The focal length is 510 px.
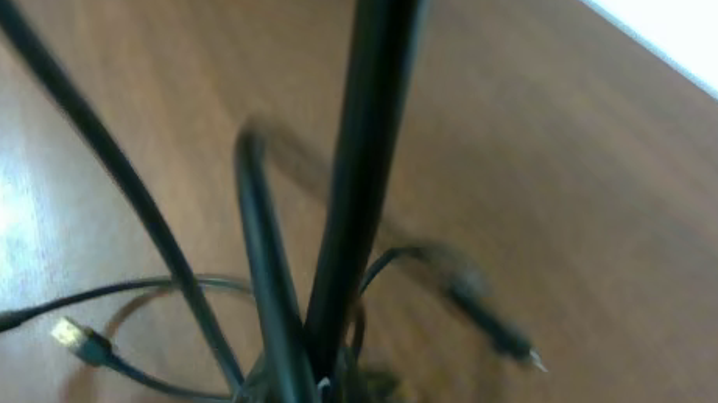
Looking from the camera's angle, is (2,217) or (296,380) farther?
(2,217)

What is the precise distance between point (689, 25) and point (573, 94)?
13.5 centimetres

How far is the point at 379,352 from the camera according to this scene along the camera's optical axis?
1.026 feet

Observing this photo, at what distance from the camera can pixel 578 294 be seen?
0.352 meters

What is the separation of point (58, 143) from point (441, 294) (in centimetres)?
31.7

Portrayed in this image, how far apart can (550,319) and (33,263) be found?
342 mm

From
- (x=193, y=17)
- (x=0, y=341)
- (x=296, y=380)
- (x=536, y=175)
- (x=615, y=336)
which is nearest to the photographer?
(x=296, y=380)

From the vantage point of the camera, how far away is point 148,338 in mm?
301

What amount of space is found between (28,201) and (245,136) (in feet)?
0.549

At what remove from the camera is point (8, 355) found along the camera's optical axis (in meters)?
0.285

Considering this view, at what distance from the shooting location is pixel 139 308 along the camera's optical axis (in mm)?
311

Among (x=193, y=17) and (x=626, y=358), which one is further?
(x=193, y=17)

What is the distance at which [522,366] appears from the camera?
31.7 cm

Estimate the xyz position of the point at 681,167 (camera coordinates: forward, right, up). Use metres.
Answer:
(0.434, 0.262, 0.029)

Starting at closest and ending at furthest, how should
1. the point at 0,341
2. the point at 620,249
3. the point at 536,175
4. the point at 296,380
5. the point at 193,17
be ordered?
the point at 296,380 → the point at 0,341 → the point at 620,249 → the point at 536,175 → the point at 193,17

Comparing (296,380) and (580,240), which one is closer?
(296,380)

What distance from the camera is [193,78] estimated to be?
0.445 m

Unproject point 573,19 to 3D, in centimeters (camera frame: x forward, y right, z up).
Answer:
(55.9, 23.1, 19.8)

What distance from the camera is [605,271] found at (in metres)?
0.365

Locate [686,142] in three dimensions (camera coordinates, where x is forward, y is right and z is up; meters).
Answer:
(0.453, 0.278, 0.051)

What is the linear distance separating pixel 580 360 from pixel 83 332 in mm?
304

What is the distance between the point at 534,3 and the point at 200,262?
1.522 ft

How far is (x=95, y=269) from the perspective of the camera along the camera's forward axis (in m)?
0.323
